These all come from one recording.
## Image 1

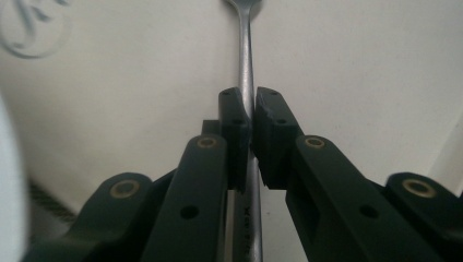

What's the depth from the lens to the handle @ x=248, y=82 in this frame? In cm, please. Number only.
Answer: 10.9
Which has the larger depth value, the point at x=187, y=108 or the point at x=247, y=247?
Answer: point at x=187, y=108
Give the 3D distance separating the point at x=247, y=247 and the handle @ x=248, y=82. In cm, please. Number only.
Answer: 6.9
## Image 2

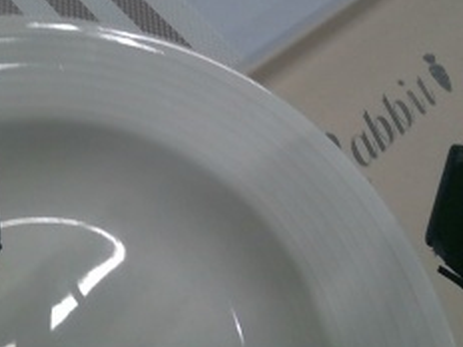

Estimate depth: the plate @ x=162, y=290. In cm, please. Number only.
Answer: 13.0
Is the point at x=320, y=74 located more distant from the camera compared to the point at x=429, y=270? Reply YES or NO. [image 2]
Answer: YES
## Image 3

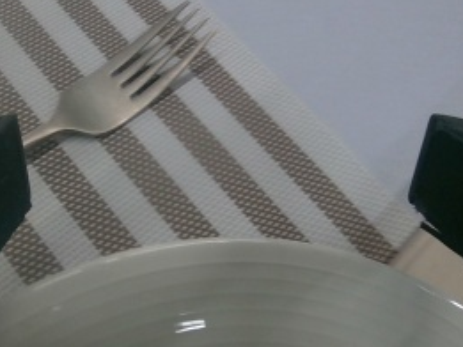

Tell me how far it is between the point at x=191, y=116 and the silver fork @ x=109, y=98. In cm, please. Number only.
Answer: 3.0
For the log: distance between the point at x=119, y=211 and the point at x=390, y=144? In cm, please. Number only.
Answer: 10.7
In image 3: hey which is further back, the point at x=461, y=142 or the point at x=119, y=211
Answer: point at x=119, y=211
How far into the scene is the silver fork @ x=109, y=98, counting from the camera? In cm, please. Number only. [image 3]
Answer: 13.3
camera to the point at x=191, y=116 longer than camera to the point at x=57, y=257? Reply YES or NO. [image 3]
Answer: YES
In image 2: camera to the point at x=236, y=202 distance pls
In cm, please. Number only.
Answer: 13.0
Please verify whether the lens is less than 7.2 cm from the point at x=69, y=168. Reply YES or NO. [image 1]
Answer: NO
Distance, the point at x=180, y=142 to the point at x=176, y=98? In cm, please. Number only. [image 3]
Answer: 1.8
